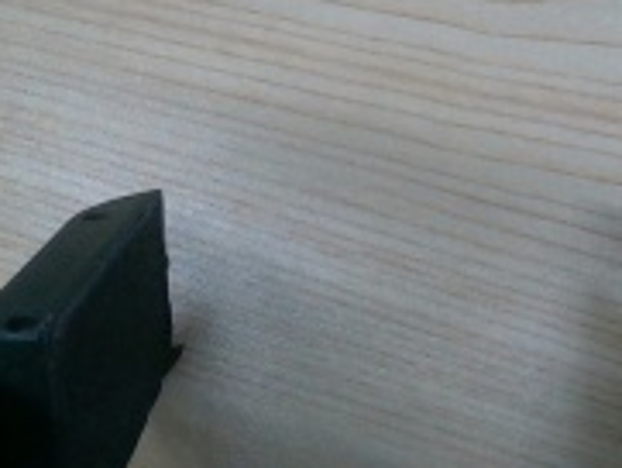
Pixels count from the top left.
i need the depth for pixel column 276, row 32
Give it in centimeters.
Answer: 13.3
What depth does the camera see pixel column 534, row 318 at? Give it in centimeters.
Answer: 10.6
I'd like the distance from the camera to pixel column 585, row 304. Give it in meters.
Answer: 0.107
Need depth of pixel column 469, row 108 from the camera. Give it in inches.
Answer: 4.9
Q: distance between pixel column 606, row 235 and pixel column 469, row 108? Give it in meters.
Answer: 0.030
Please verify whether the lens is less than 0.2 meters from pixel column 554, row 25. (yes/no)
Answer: Yes
